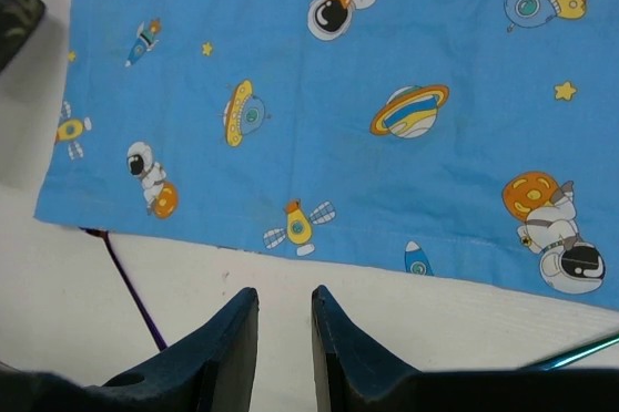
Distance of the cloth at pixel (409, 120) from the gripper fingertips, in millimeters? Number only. 217
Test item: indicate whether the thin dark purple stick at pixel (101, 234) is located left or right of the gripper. left
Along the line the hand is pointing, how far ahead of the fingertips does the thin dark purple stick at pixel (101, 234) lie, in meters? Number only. 0.219
